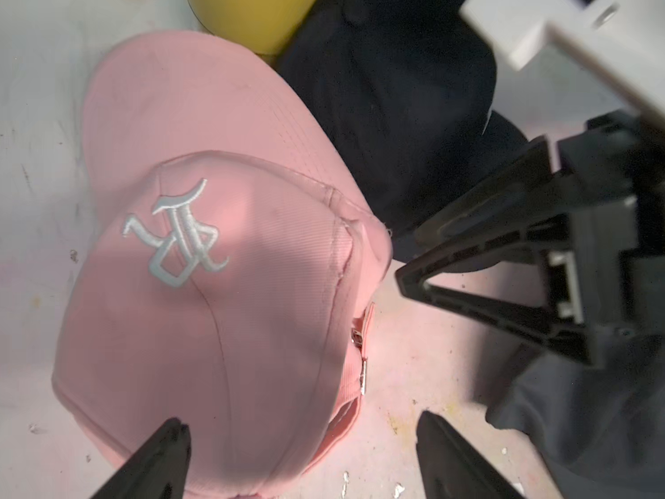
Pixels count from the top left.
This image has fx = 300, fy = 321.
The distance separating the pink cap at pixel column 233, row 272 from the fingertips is 0.068 metres.
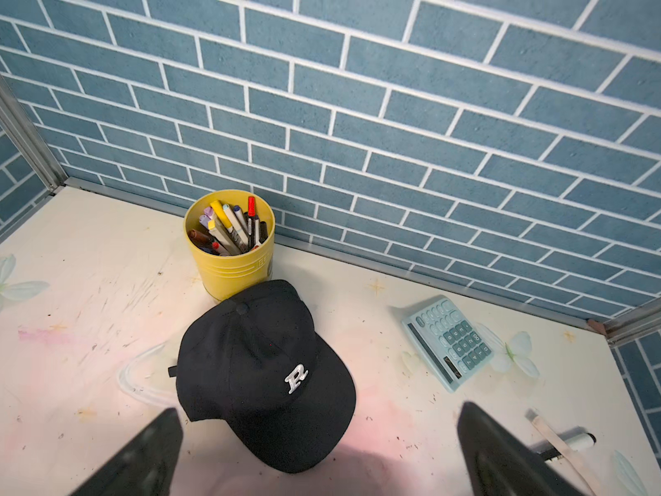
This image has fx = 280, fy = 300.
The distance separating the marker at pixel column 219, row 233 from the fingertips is 0.328 metres.
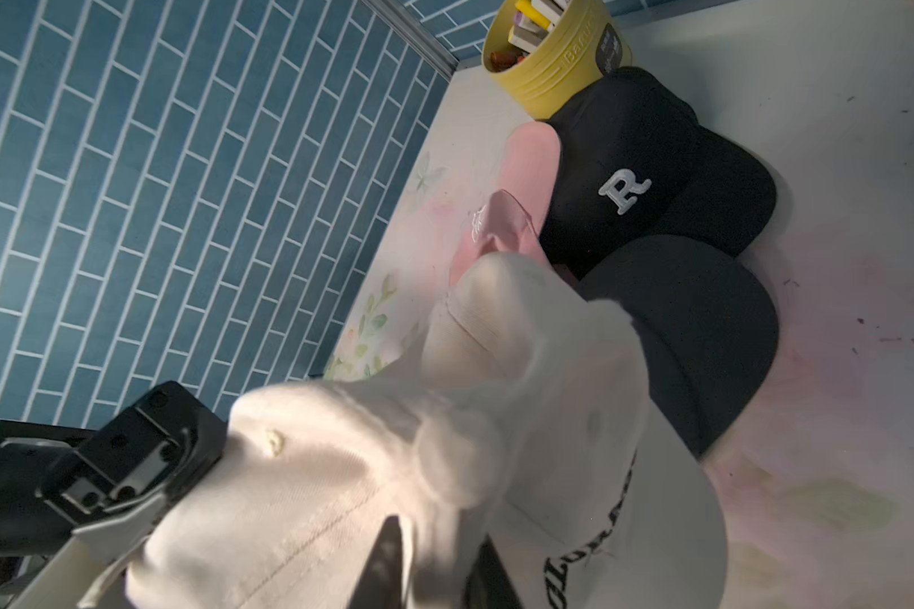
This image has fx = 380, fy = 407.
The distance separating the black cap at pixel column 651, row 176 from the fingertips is 0.357 metres.
